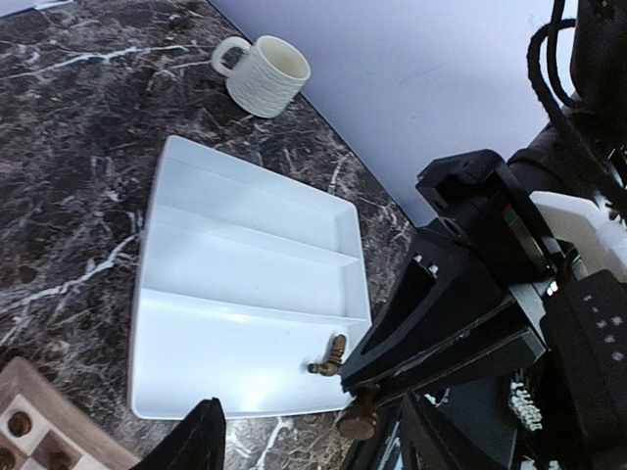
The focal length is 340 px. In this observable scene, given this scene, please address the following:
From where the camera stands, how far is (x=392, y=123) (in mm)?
599

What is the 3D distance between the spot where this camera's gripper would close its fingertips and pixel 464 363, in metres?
0.06

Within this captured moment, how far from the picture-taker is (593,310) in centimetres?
5.4

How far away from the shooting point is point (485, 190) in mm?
100

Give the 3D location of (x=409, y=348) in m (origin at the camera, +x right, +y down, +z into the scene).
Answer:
(0.040, 0.042, 0.119)

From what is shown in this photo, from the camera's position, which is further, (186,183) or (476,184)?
(186,183)

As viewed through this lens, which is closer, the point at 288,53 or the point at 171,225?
the point at 171,225

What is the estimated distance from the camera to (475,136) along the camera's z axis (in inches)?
21.09

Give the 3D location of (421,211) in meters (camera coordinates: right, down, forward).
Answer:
(0.246, -0.051, 0.680)

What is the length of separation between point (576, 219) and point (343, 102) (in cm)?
59.6

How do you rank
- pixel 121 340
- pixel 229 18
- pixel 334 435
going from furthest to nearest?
pixel 229 18 → pixel 334 435 → pixel 121 340

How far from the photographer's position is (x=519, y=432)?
0.59m

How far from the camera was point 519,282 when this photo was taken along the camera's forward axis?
0.328 feet

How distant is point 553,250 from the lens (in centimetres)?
9.9

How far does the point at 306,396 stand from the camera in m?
0.33

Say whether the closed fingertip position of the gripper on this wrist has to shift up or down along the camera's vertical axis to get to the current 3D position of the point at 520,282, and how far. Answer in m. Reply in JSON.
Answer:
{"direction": "up", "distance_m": 0.038}

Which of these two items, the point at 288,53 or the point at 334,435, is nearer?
the point at 334,435

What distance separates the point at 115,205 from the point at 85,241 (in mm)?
48

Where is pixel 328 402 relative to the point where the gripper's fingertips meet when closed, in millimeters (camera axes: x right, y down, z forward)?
(24, 133, 254)

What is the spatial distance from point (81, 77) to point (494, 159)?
423mm

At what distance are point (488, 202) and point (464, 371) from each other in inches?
2.65

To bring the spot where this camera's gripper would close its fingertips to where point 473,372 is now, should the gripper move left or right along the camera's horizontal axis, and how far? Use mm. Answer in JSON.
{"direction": "right", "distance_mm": 65}

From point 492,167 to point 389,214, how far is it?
1.618 ft

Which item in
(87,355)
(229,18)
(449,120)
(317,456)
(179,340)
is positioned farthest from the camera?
(229,18)

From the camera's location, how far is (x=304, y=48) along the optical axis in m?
0.58

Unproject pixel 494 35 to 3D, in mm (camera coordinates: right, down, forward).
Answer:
(308, -326, 419)

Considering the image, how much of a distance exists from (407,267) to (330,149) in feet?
1.40
